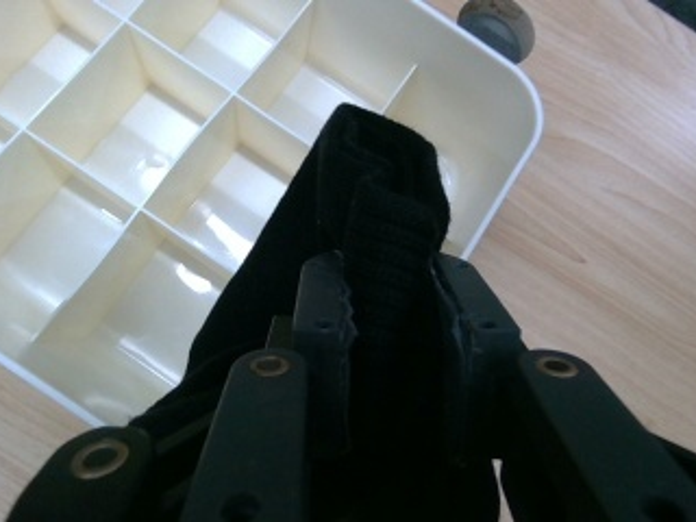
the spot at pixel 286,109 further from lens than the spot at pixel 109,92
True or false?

True

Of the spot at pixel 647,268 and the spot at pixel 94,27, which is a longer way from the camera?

The spot at pixel 647,268 is the farther one.

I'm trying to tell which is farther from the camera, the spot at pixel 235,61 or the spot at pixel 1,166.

I'd go with the spot at pixel 235,61.

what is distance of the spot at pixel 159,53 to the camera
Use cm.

I'd estimate 20.8 centimeters.

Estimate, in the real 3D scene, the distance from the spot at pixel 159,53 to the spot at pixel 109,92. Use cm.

Estimated: 3.2 centimeters.

